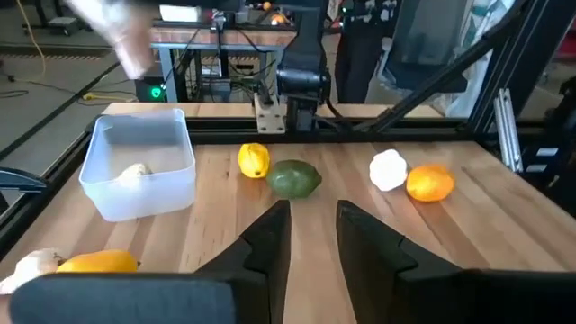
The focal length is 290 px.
Poking the garlic bulb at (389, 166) so it drifts away from the green fruit at (294, 178): right or left side, as the camera sees it? Left
Coming at the garlic bulb from the same side as the green fruit at (294, 178): is that the right or left in the camera image? Left
